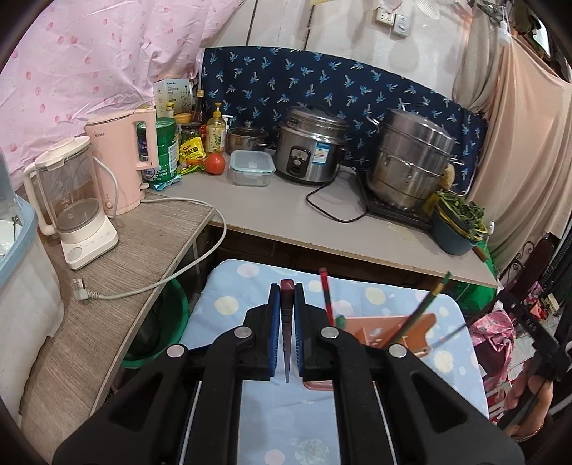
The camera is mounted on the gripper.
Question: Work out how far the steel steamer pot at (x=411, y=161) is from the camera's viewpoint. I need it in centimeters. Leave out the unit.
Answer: 58.5

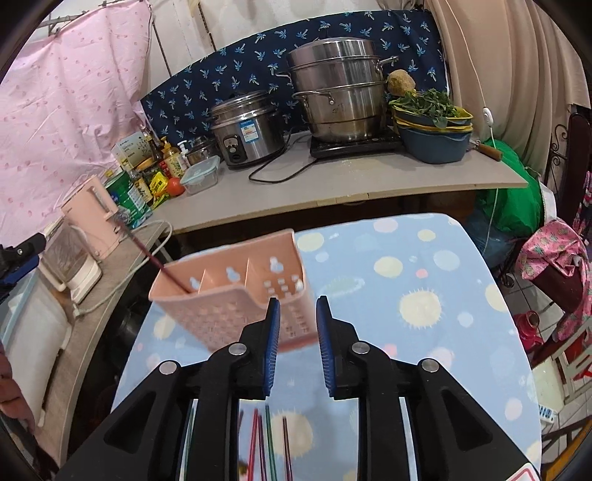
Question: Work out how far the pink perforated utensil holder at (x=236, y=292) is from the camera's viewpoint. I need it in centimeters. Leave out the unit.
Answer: 21.1

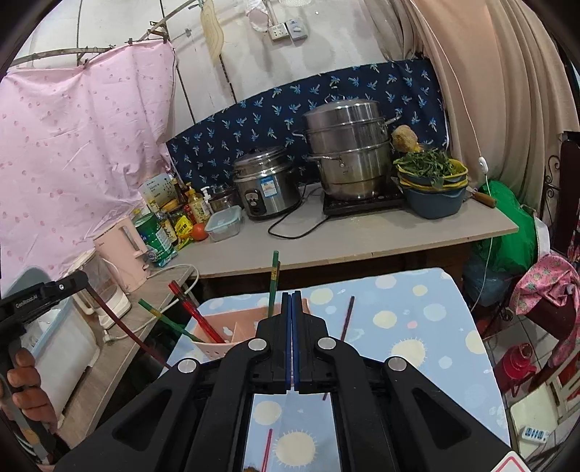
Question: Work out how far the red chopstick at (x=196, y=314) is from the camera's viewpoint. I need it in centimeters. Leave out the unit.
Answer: 33.1

